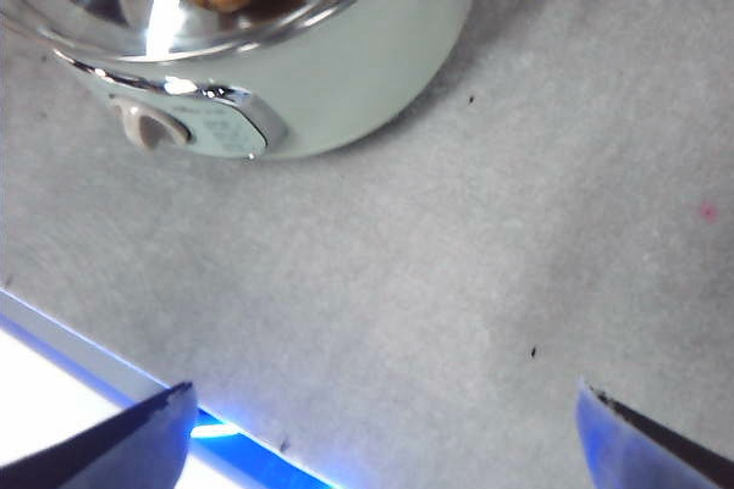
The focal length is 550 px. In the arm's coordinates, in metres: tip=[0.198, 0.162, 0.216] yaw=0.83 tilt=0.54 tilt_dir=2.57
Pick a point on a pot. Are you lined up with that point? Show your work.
Pot: pixel (352, 85)
Where the gripper would land: (429, 388)
Offset right in the image ≈ -0.036 m
Offset up in the image ≈ 0.152 m
Image right, in the arm's axes = (cos(yaw), sin(yaw)) = (cos(0.83), sin(0.83)) = (0.675, 0.738)
Image up, in the arm's axes = (-sin(yaw), cos(yaw)) = (-0.738, 0.675)
Move = offset right × image right + offset up × image up = -0.036 × (0.675, 0.738) + 0.152 × (-0.738, 0.675) = (-0.136, 0.076) m
Target = tip + move = (0.198, 0.162) + (-0.136, 0.076) = (0.062, 0.238) m
Distance to move = √((-0.136)² + 0.076²) = 0.156 m
Lined up (within 0.02 m)? 0.156 ≥ 0.02, so no
